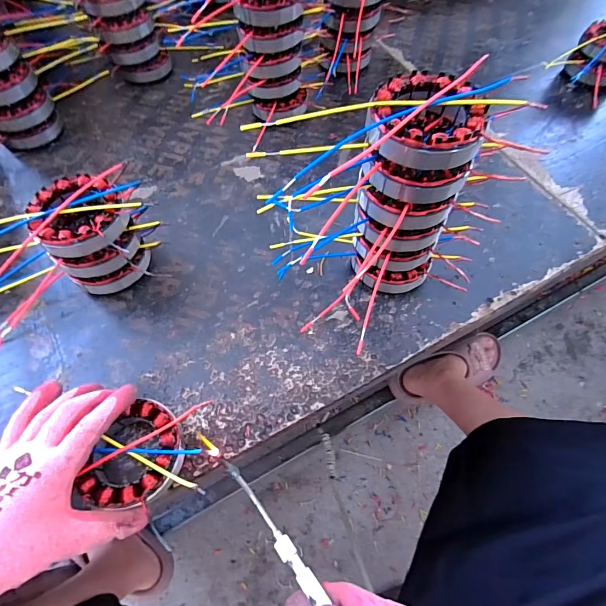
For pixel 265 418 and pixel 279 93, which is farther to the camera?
pixel 279 93

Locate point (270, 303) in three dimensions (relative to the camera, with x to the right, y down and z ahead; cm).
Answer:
(-3.6, 0.1, 41.5)

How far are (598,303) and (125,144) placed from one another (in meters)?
1.184

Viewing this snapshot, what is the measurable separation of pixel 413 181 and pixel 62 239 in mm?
305

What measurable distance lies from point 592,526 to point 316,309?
36.0 cm

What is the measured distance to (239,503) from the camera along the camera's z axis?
80.5 centimetres

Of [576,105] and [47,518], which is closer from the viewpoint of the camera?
[47,518]

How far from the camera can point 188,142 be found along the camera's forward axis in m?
0.547

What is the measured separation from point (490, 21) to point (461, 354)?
64.6 centimetres

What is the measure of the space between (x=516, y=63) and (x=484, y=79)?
8.7 centimetres

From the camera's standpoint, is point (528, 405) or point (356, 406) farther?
point (528, 405)

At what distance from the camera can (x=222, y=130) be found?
0.556 metres

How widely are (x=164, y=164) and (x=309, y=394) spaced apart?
38.3 centimetres

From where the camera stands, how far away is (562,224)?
1.529 ft

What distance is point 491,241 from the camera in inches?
17.92

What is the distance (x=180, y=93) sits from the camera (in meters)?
0.604

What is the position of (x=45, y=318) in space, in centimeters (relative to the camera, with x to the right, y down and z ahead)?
(-27.7, 1.7, 40.1)

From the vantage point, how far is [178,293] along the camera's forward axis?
419mm

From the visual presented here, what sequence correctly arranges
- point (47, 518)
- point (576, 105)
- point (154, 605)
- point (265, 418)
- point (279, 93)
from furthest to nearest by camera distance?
1. point (154, 605)
2. point (576, 105)
3. point (279, 93)
4. point (265, 418)
5. point (47, 518)

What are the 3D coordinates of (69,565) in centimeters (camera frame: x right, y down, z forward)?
(-36.0, 40.5, 57.6)

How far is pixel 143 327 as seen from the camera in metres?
0.399

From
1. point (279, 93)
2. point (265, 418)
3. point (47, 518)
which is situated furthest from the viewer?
point (279, 93)

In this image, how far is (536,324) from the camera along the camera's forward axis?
99.7 cm
